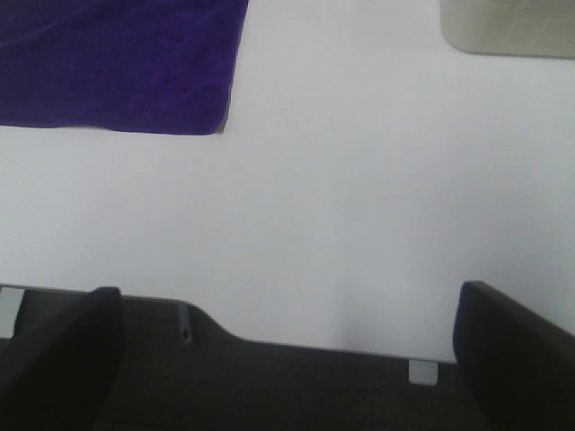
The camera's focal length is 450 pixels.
Seen from the camera, the point at [187, 227] lies at a depth of 15 inches.
The point at [294, 222] is at a depth of 15 inches.
Measured in 3D, the distance from the point at [553, 191] to the point at [294, 222] is 9 inches.
The point at [60, 198] lies at roughly 16 inches from the camera.
The estimated distance from the point at [474, 319] to the point at [60, 198] is 15 inches.
Between the point at [187, 227] and the point at [484, 62], the distance is 13 inches.
From the viewpoint of this photo, the point at [553, 191] is 15 inches away.
Looking through the camera, the point at [474, 319] is about 4 inches away.
